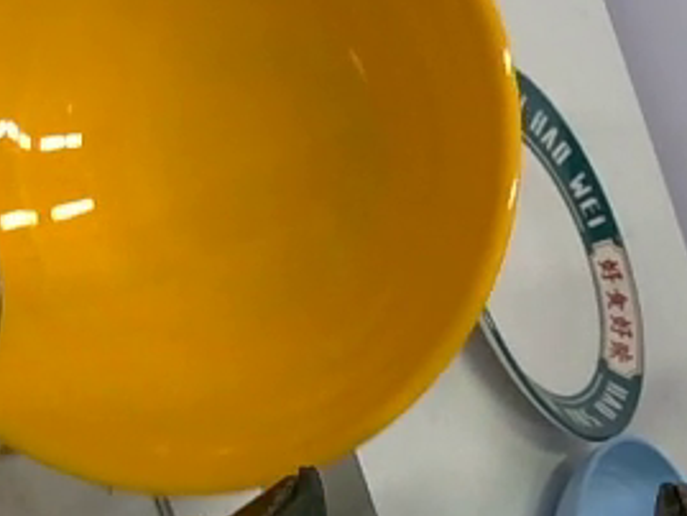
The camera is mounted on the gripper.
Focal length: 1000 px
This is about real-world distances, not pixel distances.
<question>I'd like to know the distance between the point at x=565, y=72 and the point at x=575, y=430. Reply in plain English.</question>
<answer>Looks like 29.8 centimeters.</answer>
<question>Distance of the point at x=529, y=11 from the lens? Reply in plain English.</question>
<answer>That's 65.0 centimeters.</answer>
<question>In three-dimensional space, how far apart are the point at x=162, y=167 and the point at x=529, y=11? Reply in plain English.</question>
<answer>About 47.6 centimeters, straight-line.</answer>
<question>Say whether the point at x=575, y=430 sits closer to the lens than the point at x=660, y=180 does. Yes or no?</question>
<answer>yes</answer>
